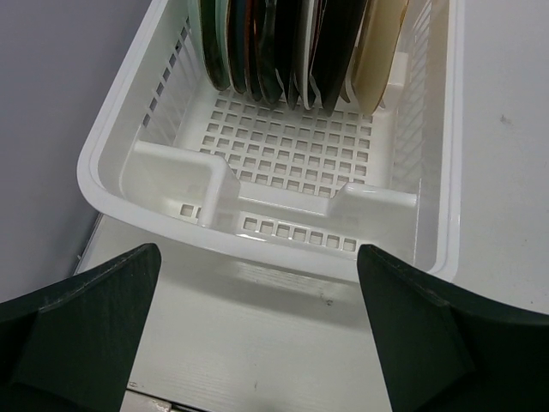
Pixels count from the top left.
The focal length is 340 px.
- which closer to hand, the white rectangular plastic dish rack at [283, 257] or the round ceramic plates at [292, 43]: white rectangular plastic dish rack
